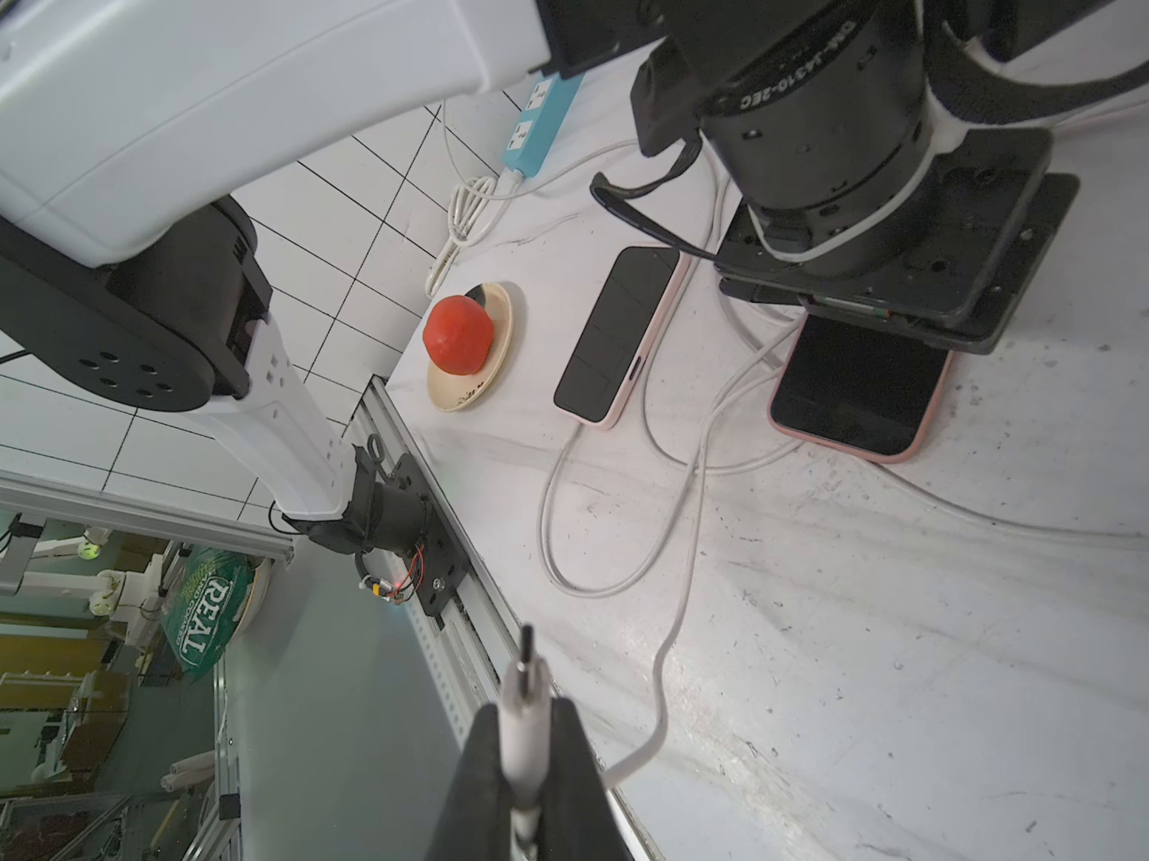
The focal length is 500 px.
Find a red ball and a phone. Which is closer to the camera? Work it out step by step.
Red ball: pixel (458, 334), depth ≈ 53.1 cm
Phone: pixel (862, 380), depth ≈ 26.9 cm
Comparison: 26.9 < 53.1
Answer: phone
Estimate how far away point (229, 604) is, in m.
0.767
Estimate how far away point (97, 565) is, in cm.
119.1
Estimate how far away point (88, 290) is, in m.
0.182
